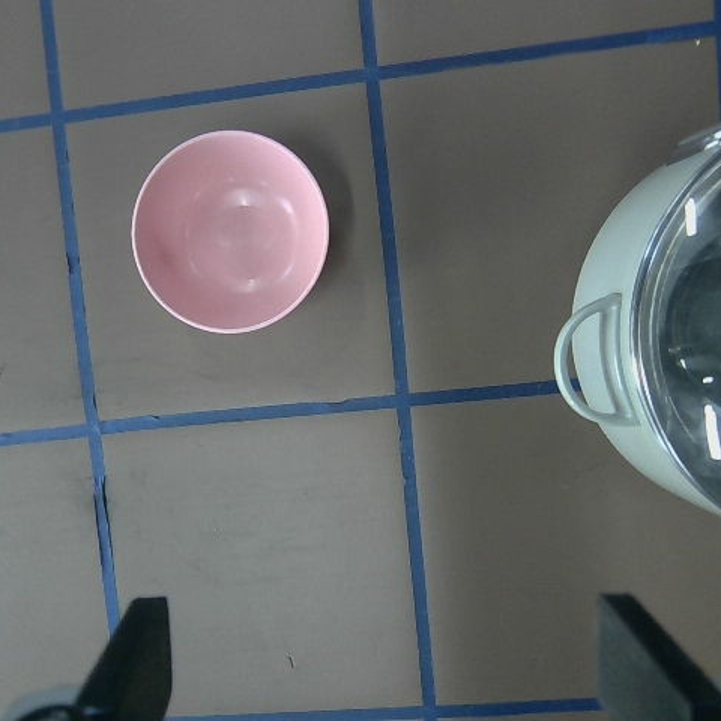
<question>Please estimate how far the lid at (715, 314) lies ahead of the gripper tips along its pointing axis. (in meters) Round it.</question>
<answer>0.28 m</answer>
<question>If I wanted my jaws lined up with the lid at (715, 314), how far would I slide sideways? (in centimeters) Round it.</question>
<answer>right by 23 cm</answer>
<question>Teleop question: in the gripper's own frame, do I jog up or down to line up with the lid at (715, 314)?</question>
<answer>up</answer>
